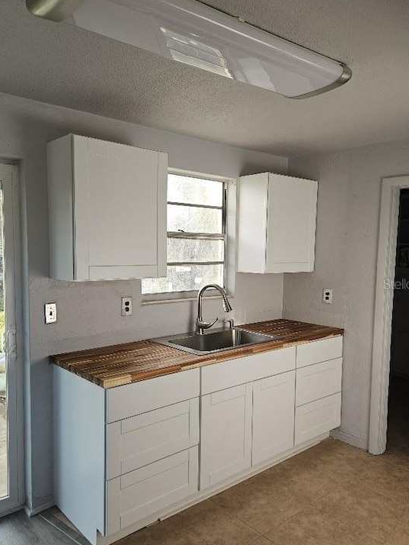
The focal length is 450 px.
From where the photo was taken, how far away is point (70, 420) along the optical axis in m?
2.43

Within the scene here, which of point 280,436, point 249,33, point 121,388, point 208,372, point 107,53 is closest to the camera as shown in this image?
point 249,33

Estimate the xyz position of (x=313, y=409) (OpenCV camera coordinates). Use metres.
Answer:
(0.82, 1.03, 3.33)

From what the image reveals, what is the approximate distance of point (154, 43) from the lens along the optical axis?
150 centimetres

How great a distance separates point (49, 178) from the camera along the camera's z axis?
251cm

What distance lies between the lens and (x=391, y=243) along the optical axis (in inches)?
129

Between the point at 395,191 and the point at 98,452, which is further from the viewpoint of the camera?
the point at 395,191

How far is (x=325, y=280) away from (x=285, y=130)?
132cm

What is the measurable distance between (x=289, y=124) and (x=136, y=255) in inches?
49.2

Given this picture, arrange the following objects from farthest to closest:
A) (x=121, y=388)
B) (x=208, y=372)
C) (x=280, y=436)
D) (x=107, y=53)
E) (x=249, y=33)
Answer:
1. (x=280, y=436)
2. (x=208, y=372)
3. (x=121, y=388)
4. (x=107, y=53)
5. (x=249, y=33)

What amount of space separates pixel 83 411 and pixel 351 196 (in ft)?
8.16

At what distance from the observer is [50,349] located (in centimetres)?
258

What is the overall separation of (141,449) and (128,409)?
0.24 metres

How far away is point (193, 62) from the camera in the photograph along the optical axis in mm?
1669

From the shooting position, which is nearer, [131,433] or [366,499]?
[131,433]

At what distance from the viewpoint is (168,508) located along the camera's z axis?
2.52 m

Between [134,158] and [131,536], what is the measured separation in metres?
2.06

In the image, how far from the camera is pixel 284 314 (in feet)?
13.1

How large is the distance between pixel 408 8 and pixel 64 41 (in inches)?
47.7

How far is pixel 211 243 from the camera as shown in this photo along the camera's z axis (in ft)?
11.6

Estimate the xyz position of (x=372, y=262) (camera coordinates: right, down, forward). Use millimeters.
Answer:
(1258, -76, 3369)

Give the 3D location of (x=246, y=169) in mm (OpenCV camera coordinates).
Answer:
(333, -816, 3583)

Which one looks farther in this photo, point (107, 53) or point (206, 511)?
point (206, 511)
